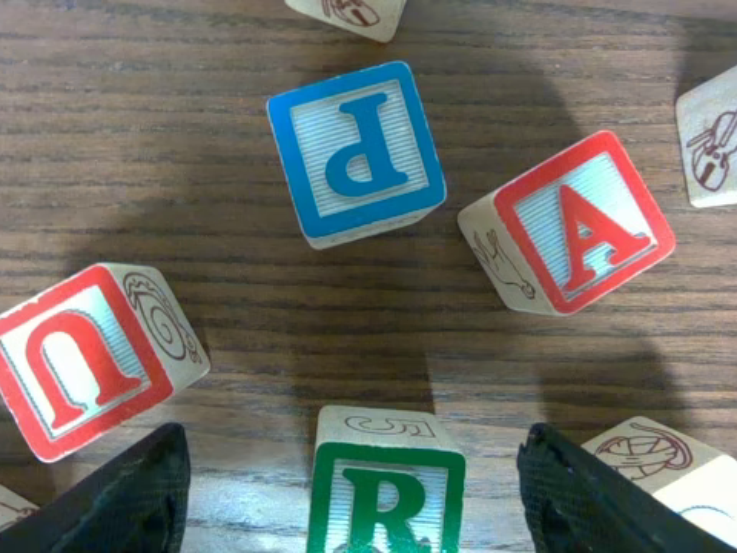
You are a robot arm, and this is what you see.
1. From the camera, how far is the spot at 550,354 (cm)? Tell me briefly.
The depth of the spot at 550,354 is 13.1 centimeters.
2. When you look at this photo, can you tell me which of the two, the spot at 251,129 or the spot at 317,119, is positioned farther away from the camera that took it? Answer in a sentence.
Of the spot at 251,129 and the spot at 317,119, the one farther from the camera is the spot at 251,129.
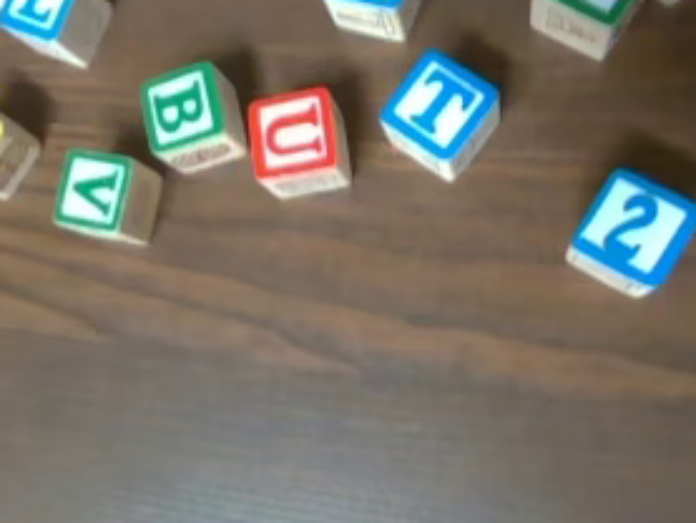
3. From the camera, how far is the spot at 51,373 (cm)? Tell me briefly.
The depth of the spot at 51,373 is 32.9 centimeters.
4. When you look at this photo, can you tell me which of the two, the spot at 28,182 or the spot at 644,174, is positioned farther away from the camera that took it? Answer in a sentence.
Of the spot at 28,182 and the spot at 644,174, the one farther from the camera is the spot at 28,182.
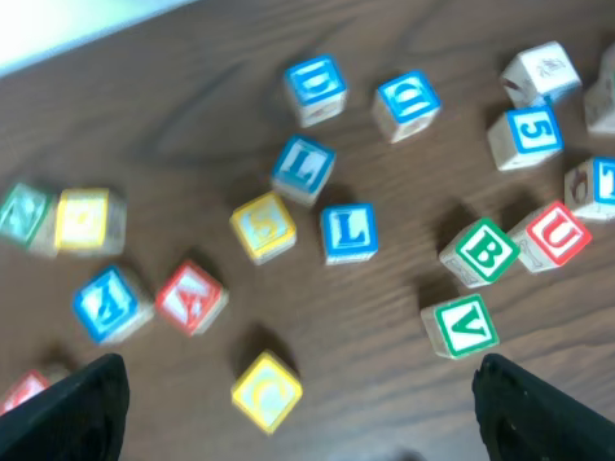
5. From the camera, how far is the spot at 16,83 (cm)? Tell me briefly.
The depth of the spot at 16,83 is 30.3 centimeters.
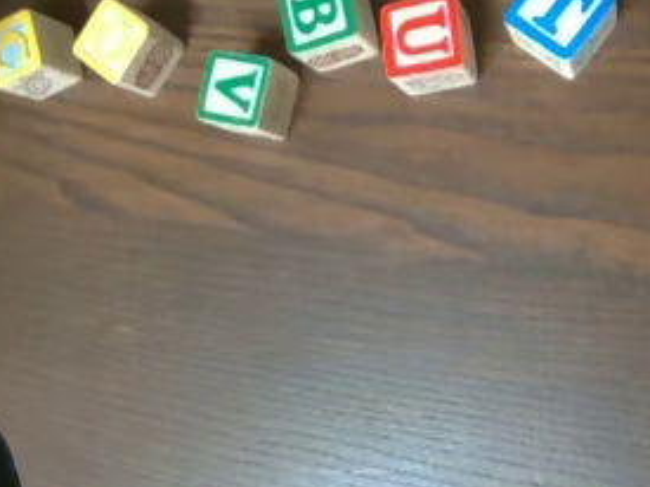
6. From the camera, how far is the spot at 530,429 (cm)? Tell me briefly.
The depth of the spot at 530,429 is 29.3 centimeters.
